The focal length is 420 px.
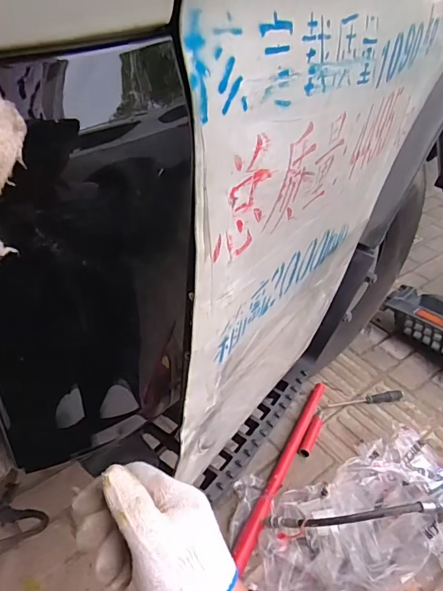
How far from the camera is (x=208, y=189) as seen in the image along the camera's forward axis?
0.233 metres

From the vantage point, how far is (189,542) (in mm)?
300

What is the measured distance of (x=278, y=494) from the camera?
0.960 metres

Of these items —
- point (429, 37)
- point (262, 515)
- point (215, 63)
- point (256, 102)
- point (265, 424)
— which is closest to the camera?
point (215, 63)

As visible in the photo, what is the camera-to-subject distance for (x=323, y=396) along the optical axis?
126.1 cm

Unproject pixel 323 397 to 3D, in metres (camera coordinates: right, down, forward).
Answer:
(0.304, 0.302, 1.256)

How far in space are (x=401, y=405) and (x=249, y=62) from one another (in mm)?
1250

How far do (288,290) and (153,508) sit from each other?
0.824 ft

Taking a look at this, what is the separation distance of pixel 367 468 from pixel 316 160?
2.779 ft

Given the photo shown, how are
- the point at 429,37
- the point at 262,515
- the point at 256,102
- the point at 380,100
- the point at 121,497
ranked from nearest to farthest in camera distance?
the point at 256,102
the point at 121,497
the point at 380,100
the point at 429,37
the point at 262,515

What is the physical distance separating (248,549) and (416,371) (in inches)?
32.90

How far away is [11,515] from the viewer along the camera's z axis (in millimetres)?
467

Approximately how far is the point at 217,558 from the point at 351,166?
37.3 centimetres

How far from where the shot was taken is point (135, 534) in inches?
11.43

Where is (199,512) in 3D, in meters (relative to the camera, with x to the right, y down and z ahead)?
(-0.017, 0.163, 0.318)

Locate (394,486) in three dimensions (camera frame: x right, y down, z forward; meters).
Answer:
(0.408, 0.450, 1.000)

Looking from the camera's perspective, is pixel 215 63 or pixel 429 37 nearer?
pixel 215 63

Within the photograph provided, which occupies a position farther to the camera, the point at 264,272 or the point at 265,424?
the point at 265,424

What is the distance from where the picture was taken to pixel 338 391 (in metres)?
1.289

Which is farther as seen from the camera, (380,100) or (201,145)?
(380,100)

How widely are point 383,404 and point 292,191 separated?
43.46 inches

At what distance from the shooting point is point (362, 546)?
2.737ft

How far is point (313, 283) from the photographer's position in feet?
1.804
